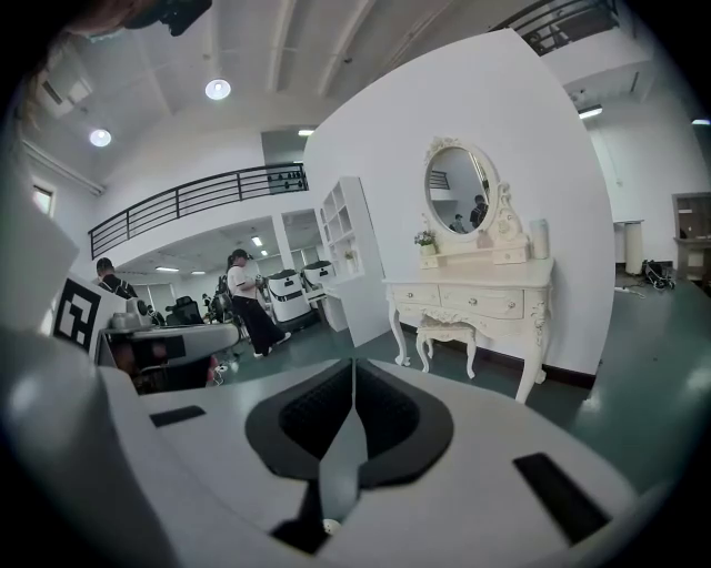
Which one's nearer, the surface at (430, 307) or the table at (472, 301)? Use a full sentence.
In the comparison between the surface at (430, 307) and the table at (472, 301), the closer to the camera is the table at (472, 301).
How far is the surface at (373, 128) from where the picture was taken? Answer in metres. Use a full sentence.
Along the camera's viewing axis, the surface at (373, 128) is 1.294 m out.
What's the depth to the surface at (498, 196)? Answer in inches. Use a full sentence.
From where the picture was taken, the surface at (498, 196) is about 26.8 in away.
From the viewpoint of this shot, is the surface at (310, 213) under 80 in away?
No
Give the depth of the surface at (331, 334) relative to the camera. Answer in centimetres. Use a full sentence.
From where the picture was taken, the surface at (331, 334) is about 236.4 cm away.
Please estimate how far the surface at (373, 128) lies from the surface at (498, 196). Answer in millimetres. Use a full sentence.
The direct distance between the surface at (373, 128) and the surface at (498, 196) works out to 1334 mm.
